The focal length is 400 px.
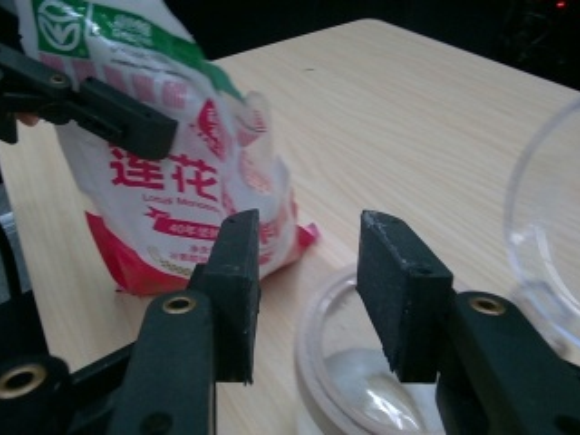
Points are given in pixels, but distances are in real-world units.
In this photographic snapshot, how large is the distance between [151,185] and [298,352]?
0.336 ft

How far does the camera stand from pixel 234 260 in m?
0.075

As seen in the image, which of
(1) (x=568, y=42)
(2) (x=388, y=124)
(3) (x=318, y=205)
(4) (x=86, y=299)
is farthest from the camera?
(1) (x=568, y=42)

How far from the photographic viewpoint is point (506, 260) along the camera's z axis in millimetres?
291

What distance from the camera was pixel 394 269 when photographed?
8.0 cm

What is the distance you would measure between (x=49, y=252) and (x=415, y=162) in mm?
327

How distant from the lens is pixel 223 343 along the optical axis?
0.235 ft

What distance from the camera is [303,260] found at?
0.957 feet

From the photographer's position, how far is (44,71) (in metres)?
0.149

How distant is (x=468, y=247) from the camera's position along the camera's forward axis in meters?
0.300

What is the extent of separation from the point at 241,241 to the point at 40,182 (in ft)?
1.202

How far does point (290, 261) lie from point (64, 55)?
0.618 feet

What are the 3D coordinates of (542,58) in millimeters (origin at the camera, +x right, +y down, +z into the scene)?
(1102, -693, 1743)

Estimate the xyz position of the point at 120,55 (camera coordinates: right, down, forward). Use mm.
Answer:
(-65, -62, 148)

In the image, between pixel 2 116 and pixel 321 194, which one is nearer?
pixel 2 116

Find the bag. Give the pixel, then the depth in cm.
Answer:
(174, 173), 17.9 cm

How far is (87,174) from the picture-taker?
18.6 cm

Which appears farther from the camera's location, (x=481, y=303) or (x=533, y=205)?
(x=533, y=205)
